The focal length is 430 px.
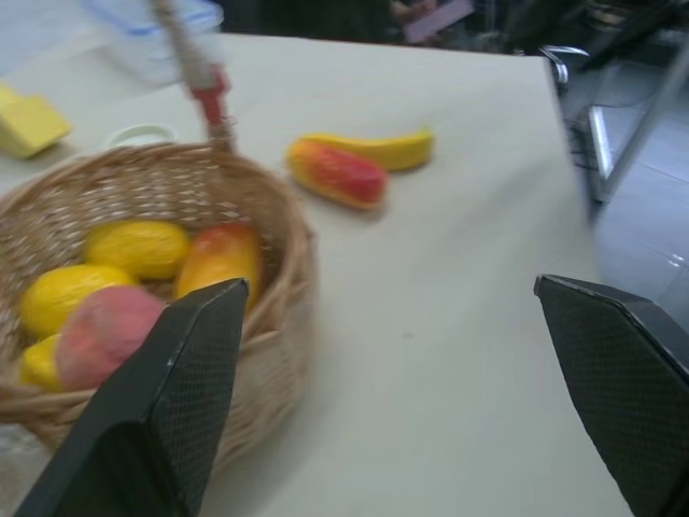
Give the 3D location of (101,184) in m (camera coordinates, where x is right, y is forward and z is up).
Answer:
(-0.176, 0.306, 0.055)

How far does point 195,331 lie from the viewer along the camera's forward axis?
0.231ft

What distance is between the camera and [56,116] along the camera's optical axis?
501 mm

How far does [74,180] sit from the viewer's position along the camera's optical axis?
11.61 inches

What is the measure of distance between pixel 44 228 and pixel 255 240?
0.145 m

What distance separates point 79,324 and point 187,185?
136mm

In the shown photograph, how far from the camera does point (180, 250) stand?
0.321 meters

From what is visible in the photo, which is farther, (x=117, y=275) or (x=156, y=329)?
(x=117, y=275)

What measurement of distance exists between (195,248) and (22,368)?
0.123 m

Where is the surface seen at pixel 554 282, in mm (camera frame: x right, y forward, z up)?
(48, 96, -5)

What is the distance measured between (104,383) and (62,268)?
0.909ft

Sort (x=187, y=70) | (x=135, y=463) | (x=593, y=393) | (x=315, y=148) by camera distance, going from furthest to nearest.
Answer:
(x=315, y=148) > (x=187, y=70) > (x=593, y=393) > (x=135, y=463)

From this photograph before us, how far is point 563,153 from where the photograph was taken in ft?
1.599

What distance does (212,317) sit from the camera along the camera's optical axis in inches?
3.12

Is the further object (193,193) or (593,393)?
(193,193)

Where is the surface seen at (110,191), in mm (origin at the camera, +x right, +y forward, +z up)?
(-172, 311, 51)

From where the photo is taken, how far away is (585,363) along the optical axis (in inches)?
3.27

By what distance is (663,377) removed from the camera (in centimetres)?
6.2

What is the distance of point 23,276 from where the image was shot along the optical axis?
27.8 cm

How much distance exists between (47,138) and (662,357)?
59.2cm

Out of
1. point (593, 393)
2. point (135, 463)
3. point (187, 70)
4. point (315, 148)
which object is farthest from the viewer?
point (315, 148)

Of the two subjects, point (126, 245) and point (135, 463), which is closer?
point (135, 463)

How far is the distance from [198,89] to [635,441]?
257mm
